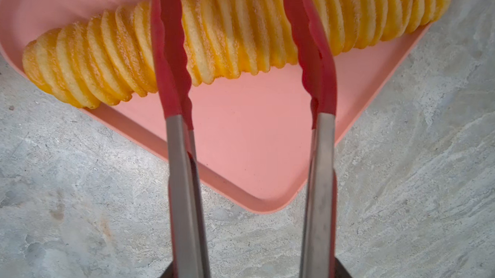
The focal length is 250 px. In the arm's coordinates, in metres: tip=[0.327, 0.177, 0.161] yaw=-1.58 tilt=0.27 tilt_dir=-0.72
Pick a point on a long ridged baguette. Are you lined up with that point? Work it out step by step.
Long ridged baguette: at (89, 61)
Spot straight below the gripper: (229, 144)
Error right in the picture ~ -0.094 m
Error up in the picture ~ 0.071 m
Picture right, in the arm's axes = (cos(yaw), sin(yaw)) = (cos(-1.58), sin(-1.58)) = (-0.009, -1.000)
Picture up, in the arm's axes = (-sin(yaw), cos(yaw)) = (1.000, -0.009)
Move = error right * picture right + error up * picture up = -0.094 * (-0.009, -1.000) + 0.071 * (1.000, -0.009) = (0.072, 0.093) m
Goal = tip + move = (0.327, 0.177) + (0.072, 0.093) = (0.399, 0.270) m
Length of the move = sqrt(0.072**2 + 0.093**2) = 0.118 m
Lined up (within 0.02 m)? 0.118 >= 0.02, so no
